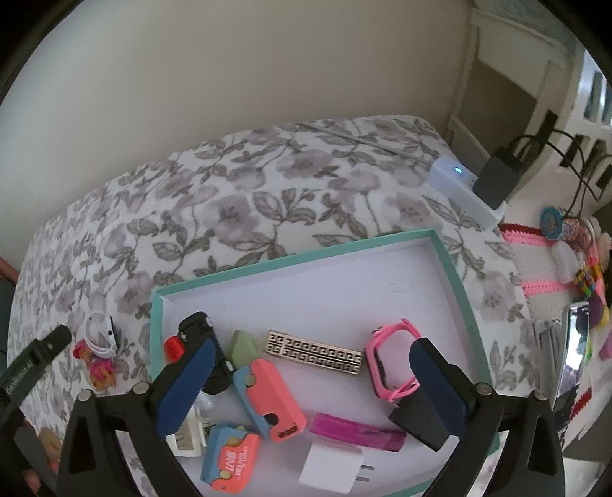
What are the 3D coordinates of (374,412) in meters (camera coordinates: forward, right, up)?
(0.170, 0.055, -0.123)

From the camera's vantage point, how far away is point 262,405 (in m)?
0.162

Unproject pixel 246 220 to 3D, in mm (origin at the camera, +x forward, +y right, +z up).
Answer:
(268, -75, 58)

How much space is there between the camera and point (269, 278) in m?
0.227

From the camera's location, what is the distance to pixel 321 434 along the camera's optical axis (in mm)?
159

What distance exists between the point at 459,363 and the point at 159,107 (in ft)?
1.929

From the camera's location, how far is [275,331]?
19.3 centimetres

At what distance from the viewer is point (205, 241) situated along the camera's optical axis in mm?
261

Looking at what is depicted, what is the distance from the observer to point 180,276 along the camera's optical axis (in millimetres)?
243

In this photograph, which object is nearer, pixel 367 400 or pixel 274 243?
pixel 367 400

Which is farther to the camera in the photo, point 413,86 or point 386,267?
point 413,86

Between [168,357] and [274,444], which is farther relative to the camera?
[168,357]

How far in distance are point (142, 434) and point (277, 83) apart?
45.5 cm

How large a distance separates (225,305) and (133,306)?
0.454ft

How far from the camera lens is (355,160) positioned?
300mm

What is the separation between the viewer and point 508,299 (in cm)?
19.9

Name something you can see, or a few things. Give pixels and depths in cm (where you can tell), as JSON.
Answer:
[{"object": "teal-rimmed tray", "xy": [307, 257], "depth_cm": 21.3}, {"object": "pink watch", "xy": [389, 361], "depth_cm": 18.8}, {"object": "black plug", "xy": [498, 181], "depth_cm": 18.8}, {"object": "toy", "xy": [95, 367]}, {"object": "phone", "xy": [574, 344]}, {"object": "patterned bar", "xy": [315, 351], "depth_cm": 18.2}]

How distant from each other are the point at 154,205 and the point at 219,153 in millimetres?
136
